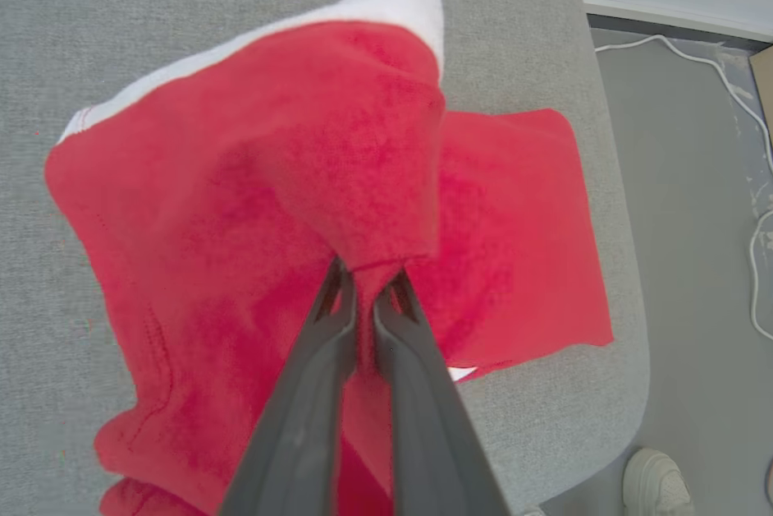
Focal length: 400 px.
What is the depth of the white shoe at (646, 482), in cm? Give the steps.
Physical span: about 8.9 cm
Opposite edges: (623, 482), (684, 482)
Span in pixels = 684 - 623 = 61 px
Distance from the camera = focal length * physical span / span in pixels = 400 * 8.9 / 61 = 58.4 cm
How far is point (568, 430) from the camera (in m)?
0.256
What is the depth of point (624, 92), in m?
0.813
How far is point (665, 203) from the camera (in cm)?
79.3
